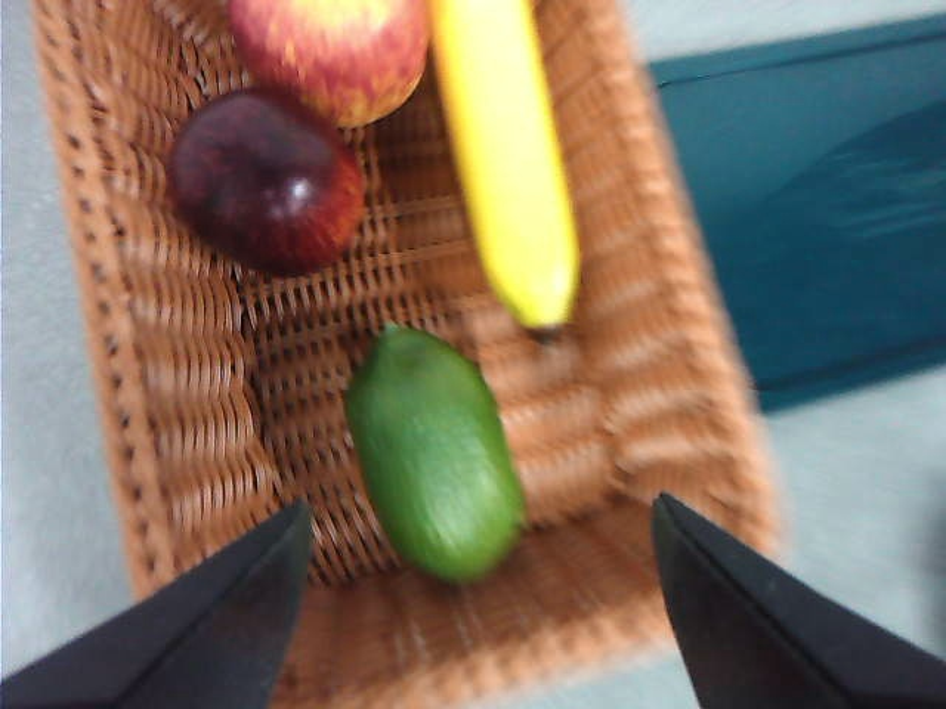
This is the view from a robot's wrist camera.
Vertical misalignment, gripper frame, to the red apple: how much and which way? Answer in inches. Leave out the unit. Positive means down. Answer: -3.5
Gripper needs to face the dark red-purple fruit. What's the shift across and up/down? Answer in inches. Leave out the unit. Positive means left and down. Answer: [+2.8, -1.9]
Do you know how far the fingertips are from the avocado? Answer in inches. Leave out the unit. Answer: 3.5
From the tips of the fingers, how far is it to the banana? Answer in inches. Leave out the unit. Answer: 6.2
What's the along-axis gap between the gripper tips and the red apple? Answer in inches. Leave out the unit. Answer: 5.5
